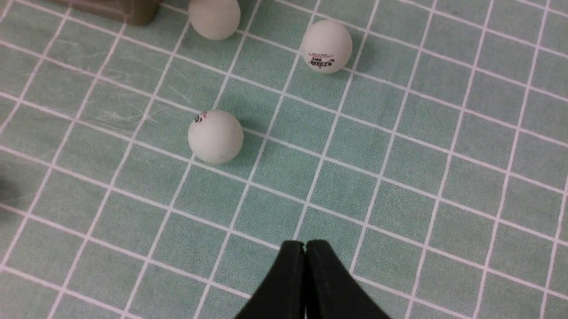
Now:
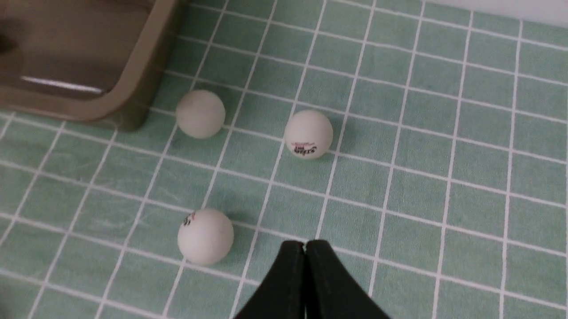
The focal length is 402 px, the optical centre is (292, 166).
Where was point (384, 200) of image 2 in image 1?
[395, 122]
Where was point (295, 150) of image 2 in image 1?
[312, 62]
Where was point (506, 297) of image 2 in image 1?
[500, 224]
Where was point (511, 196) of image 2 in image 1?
[521, 132]
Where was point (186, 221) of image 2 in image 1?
[198, 119]
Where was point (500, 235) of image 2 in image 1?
[504, 167]
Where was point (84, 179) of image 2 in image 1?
[92, 69]
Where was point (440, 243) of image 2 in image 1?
[444, 168]
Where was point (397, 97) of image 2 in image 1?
[421, 20]
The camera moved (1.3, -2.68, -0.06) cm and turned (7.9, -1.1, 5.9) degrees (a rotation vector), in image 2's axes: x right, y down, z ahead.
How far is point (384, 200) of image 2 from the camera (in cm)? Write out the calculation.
In image 1: (395, 122)
Lens distortion: small
Without the rotation = (395, 122) rotated by (-7.9, 1.1, -5.9) degrees = (400, 167)
Parallax in y = 167 - 200 = -33 px
Pixels from centre = 167 - 166 = 1 px
Depth = (focal length × move down - pixels from centre × move ahead) / parallax = (402 × (-2.68) - 1 × (-0.06)) / (-33) = (-1077.36 - (-0.06)) / (-33) = -1077.3 / (-33) = 32.6 cm
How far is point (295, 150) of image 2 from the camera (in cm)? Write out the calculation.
In image 1: (312, 62)
Lens distortion: small
Without the rotation = (312, 62) rotated by (-7.9, 1.1, -5.9) degrees = (311, 117)
Parallax in y = 117 - 150 = -33 px
Pixels from centre = 117 - 166 = -49 px
Depth = (focal length × move down - pixels from centre × move ahead) / parallax = (402 × (-2.68) - (-49) × (-0.06)) / (-33) = (-1077.36 - 2.94) / (-33) = -1080.3 / (-33) = 32.7 cm
